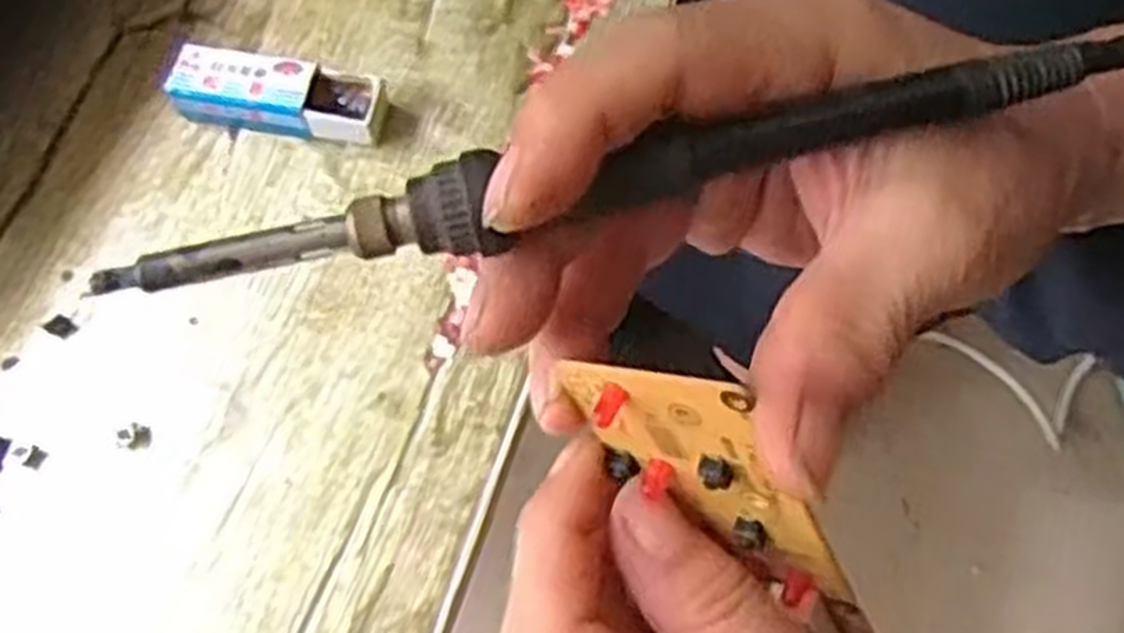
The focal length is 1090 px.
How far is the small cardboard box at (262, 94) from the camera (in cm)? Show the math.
Endpoints: (164, 80), (386, 113)
Real size ≈ 7.8 cm
Size in pixels = √((386 - 164)² + (113 - 80)²) = 224 px
Depth = focal length · real size / size in pixels = 1090 · 7.8 / 224 = 38.0 cm
